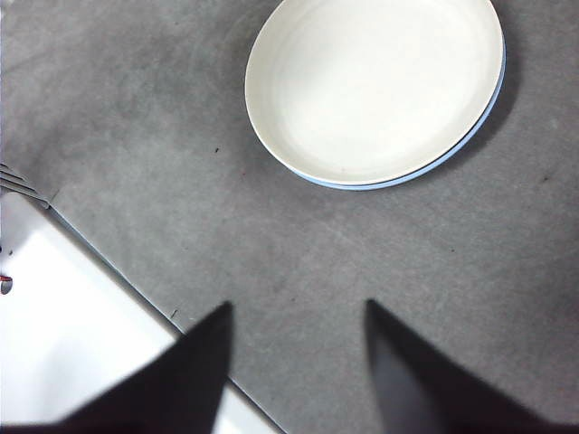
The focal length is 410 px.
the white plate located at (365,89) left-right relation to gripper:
Right
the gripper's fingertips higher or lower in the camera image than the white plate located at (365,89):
Lower
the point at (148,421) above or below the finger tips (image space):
Below
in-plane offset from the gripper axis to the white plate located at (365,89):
Right: 5.8 cm, then up: 4.6 cm
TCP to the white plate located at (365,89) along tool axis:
25.9 cm
